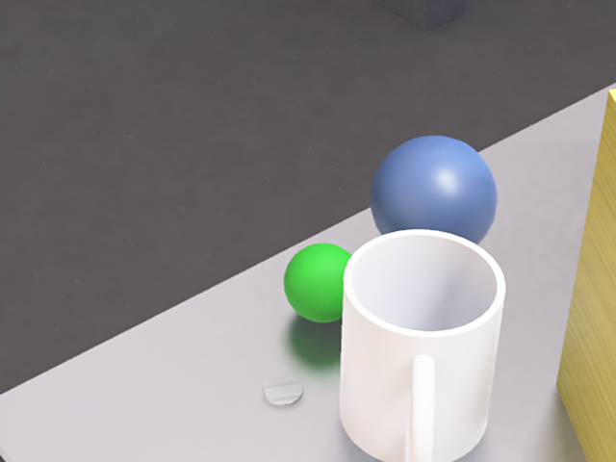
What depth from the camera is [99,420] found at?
24.94 inches

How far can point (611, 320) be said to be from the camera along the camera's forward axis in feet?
1.864

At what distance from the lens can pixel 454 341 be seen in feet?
1.853

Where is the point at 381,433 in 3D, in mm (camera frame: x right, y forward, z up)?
(33, 605, -91)

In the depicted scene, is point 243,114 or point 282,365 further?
point 243,114

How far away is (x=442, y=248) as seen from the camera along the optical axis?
615mm

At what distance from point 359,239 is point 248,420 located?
14.4 cm

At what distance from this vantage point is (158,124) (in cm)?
225.1

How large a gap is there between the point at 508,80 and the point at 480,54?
3.67 inches

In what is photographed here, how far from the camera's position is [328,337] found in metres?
0.678

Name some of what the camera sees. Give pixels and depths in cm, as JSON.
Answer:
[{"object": "mug", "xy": [419, 362], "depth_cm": 56.3}]

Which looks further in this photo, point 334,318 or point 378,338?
point 334,318

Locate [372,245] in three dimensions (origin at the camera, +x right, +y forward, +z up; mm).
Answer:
(29, 606, -7)

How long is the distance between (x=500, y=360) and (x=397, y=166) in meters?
0.111

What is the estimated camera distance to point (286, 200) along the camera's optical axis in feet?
6.880

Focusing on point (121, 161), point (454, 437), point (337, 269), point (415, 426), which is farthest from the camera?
point (121, 161)

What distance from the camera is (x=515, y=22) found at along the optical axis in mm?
2515

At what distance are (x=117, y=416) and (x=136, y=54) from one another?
1840 mm
